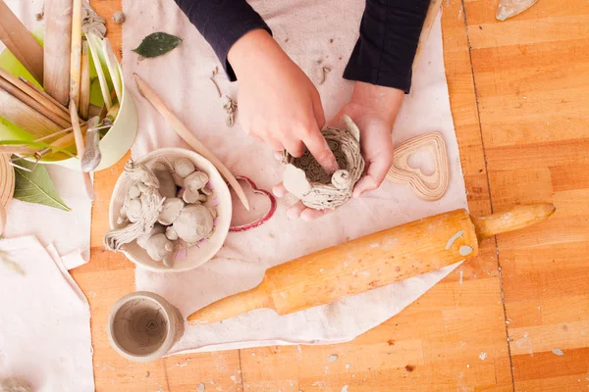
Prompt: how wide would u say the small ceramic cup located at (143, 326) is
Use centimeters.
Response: My estimate is 8 cm.

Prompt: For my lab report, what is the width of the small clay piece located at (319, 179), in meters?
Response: 0.09 m wide.

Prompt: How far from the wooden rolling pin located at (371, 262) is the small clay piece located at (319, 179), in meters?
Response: About 0.11 m apart.

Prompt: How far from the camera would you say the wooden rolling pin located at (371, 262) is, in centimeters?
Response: Close to 64 cm.

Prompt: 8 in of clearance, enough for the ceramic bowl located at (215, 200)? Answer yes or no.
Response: yes

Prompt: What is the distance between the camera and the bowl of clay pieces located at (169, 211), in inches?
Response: About 25 in.

